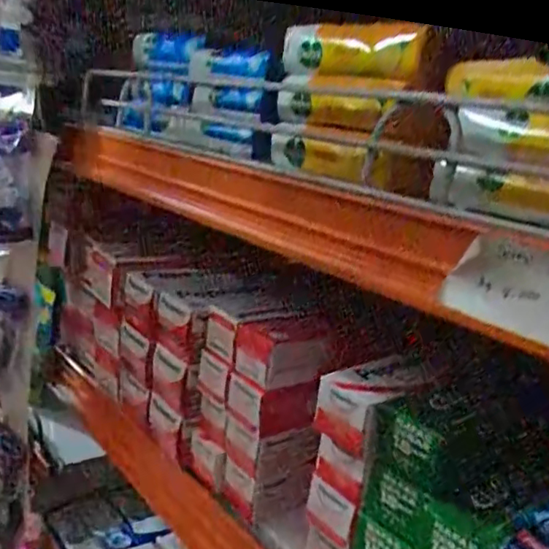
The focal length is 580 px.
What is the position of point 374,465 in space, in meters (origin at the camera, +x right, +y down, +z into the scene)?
(0.046, 0.088, 0.266)

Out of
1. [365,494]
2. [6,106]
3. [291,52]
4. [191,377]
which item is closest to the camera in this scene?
[365,494]

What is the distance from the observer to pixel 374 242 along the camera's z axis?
0.795 feet

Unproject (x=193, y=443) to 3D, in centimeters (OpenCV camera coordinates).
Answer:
(-5.2, 10.9, 37.3)

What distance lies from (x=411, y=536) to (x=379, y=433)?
4.5 cm

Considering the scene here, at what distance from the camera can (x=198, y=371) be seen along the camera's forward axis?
1.205 ft

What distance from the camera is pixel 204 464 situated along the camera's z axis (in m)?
0.37

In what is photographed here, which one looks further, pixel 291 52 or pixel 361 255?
pixel 291 52

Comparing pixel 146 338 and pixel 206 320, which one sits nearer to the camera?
pixel 206 320

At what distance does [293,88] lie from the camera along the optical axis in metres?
0.31

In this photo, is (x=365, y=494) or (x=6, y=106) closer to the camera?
(x=365, y=494)

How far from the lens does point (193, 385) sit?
372mm

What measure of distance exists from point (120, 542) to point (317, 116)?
456mm

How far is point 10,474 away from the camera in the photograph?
48.7 centimetres

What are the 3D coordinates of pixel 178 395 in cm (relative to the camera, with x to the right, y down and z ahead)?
(-6.3, 8.0, 38.2)

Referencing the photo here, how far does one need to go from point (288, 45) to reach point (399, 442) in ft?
0.67

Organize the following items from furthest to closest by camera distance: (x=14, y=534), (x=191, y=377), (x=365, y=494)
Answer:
(x=14, y=534) > (x=191, y=377) > (x=365, y=494)

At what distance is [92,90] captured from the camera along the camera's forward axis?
442 millimetres

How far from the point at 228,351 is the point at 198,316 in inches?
1.26

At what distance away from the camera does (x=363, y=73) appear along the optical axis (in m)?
0.28

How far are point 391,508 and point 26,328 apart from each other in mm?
328

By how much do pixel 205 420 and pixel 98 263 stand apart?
149 millimetres

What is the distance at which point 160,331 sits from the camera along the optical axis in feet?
1.30
